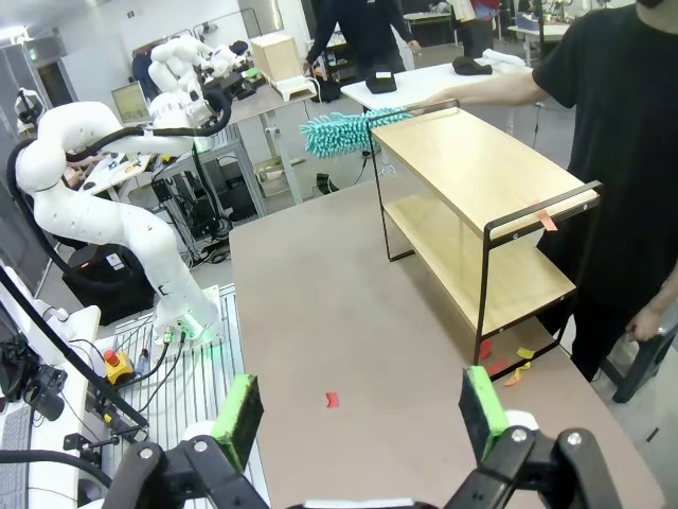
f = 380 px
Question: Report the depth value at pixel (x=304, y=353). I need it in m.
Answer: 0.782

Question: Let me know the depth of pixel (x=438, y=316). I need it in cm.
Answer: 77.6

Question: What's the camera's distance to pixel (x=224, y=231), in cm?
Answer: 249.8

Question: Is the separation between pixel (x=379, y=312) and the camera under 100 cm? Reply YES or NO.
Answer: YES

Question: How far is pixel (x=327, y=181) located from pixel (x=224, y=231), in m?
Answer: 0.916

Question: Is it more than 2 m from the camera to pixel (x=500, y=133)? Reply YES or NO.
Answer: NO

